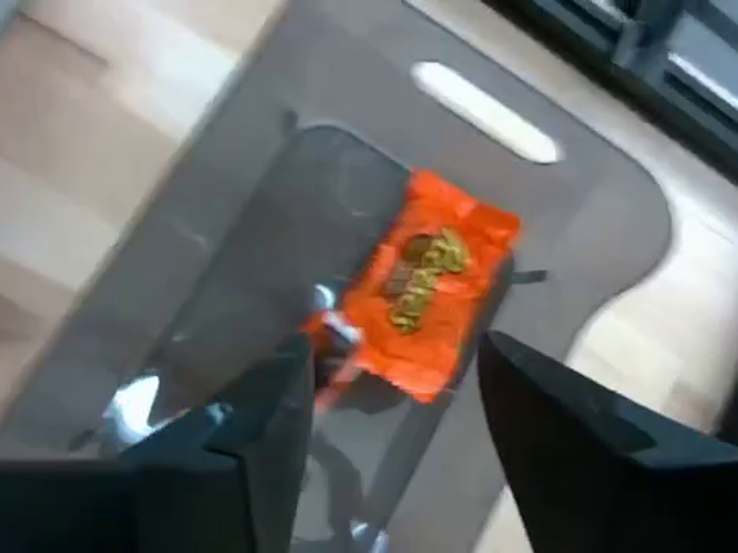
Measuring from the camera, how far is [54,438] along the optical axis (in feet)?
0.620

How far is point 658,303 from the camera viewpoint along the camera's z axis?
0.815 feet

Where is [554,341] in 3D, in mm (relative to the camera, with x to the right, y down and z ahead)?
(85, 30, 232)

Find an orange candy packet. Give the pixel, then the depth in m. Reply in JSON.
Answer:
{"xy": [422, 288], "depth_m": 0.197}

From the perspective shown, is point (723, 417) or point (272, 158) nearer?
point (272, 158)

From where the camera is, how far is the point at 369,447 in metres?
0.210

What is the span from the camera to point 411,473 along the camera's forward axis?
0.697ft

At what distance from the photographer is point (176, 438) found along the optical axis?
0.060 m

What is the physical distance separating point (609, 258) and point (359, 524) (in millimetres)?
168

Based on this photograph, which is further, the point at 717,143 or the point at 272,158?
the point at 717,143

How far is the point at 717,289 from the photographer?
0.256 m

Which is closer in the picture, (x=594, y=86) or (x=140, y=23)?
(x=140, y=23)

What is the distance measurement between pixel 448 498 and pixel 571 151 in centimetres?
17.1

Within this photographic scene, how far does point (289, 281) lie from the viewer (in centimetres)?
21.1

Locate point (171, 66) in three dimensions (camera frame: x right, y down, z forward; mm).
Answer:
(-84, -89, 211)

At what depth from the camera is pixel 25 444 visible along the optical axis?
187 millimetres

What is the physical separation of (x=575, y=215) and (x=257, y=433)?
21.8cm
